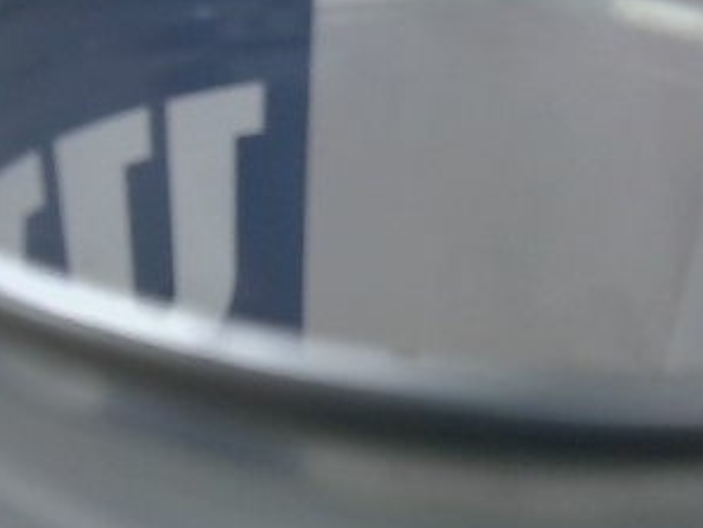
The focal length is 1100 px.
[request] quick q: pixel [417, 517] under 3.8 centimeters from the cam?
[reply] Nope
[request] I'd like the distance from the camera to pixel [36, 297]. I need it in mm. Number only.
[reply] 79
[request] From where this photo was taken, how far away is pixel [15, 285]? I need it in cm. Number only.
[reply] 7.9
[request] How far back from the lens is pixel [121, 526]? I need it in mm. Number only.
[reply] 84
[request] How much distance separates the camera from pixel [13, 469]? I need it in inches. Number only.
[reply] 3.4
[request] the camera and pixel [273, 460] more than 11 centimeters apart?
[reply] Nope
